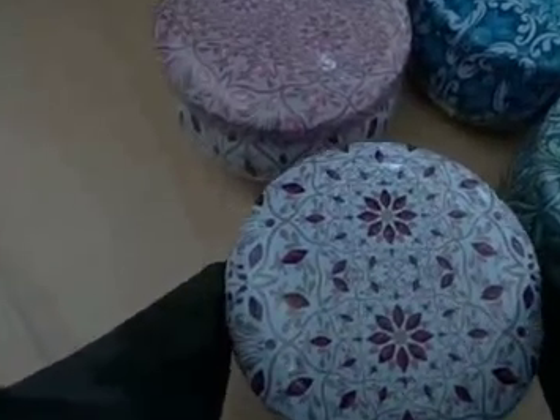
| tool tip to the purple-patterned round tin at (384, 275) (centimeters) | 2.2 |
